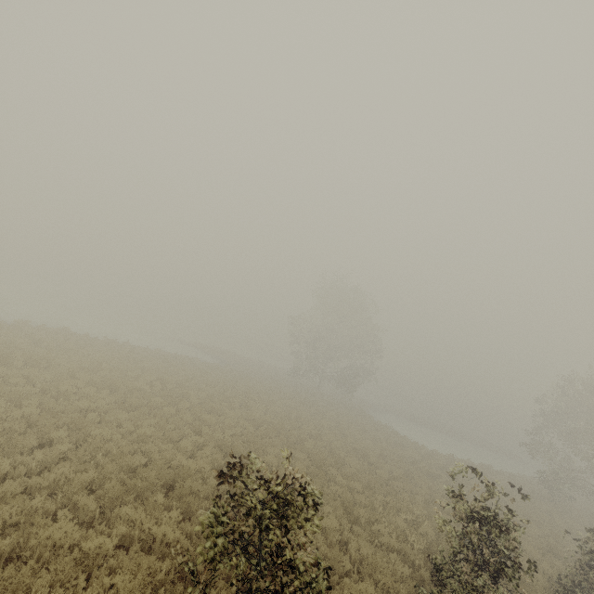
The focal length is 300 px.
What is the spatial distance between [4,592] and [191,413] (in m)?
11.3

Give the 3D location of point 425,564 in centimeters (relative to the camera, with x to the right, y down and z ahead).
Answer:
(417, 868, 963)

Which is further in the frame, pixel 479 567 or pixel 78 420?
pixel 78 420

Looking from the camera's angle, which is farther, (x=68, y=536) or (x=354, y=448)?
(x=354, y=448)

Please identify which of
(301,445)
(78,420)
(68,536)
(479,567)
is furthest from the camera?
(301,445)

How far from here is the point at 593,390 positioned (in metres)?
26.9

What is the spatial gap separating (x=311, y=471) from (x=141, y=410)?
849cm

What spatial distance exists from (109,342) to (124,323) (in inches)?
1002

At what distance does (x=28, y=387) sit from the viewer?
11.9 metres

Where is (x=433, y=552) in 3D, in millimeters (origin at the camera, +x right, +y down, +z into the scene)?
(4959, 9262, 10758)

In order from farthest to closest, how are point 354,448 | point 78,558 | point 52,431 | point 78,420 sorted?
point 354,448
point 78,420
point 52,431
point 78,558

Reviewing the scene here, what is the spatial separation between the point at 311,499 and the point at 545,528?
22.2 metres

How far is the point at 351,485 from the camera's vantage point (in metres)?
14.0

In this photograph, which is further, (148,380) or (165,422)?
(148,380)

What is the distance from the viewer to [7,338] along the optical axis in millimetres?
18000

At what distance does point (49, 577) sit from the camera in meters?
5.30

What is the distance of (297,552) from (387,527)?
7556 mm

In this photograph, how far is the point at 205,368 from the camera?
102 feet

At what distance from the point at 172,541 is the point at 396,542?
7.70 metres

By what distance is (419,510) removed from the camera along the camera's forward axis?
13.6 metres

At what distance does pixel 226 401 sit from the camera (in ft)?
68.2

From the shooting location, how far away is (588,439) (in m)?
25.2
